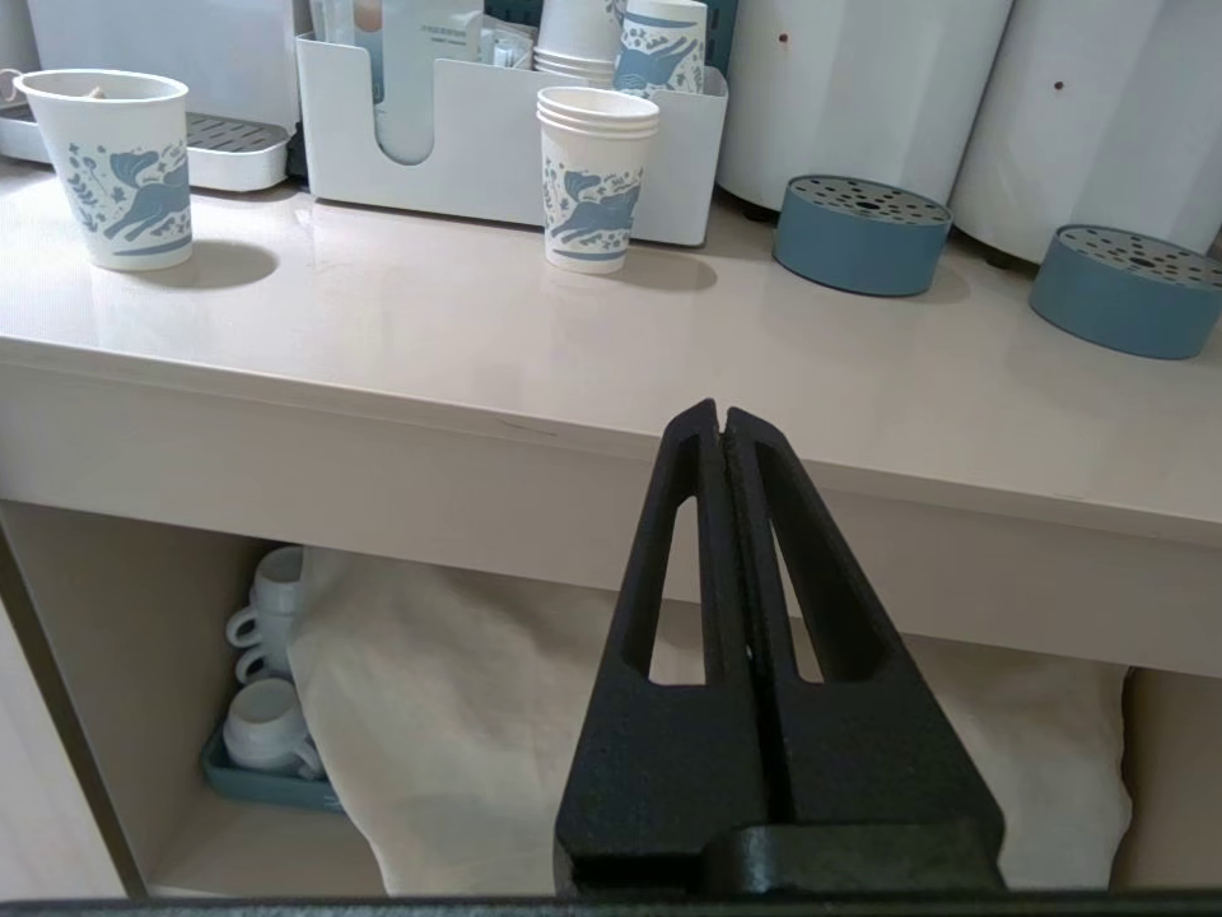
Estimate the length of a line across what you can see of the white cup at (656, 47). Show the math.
Actual size ~ 5.4 cm
Edges: (621, 46), (704, 50)
Size in the image = sqrt((704 - 621)**2 + (50 - 46)**2) = 83 px
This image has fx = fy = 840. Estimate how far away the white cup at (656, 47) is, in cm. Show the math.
Depth = focal length * actual size / size in the image = 840 * 5.4 / 83 = 54.7 cm
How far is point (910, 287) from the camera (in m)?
0.57
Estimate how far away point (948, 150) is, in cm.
63.9
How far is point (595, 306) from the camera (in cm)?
49.0
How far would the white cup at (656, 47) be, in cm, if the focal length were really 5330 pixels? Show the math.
Depth = focal length * actual size / size in the image = 5330 * 5.4 / 83 = 346.8 cm
